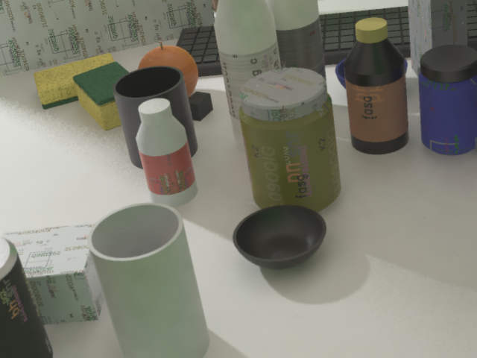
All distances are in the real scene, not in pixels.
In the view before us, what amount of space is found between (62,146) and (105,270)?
16.17 inches

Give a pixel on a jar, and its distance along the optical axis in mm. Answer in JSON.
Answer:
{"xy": [449, 99], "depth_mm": 824}

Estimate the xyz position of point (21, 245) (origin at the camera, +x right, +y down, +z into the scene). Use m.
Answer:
(-0.185, 0.057, 0.753)

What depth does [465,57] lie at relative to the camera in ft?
2.708

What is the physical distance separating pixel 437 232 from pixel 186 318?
0.809 feet

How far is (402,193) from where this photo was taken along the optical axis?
2.697ft

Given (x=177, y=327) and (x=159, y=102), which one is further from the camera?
(x=159, y=102)

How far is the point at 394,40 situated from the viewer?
106.4 centimetres

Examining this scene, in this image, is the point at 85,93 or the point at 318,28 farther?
the point at 85,93

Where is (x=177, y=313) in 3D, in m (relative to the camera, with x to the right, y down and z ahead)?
(-0.044, 0.098, 0.642)

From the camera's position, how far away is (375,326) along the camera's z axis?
0.678 meters

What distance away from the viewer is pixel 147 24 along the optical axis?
1.198 m

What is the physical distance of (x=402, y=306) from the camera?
0.693 metres

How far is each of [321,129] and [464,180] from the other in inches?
6.11

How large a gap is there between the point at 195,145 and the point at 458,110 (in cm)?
27.9

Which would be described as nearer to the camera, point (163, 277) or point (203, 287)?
point (163, 277)

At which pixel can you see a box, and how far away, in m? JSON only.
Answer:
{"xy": [59, 272], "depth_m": 0.712}

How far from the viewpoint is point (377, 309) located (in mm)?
694

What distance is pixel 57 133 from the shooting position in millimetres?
1032
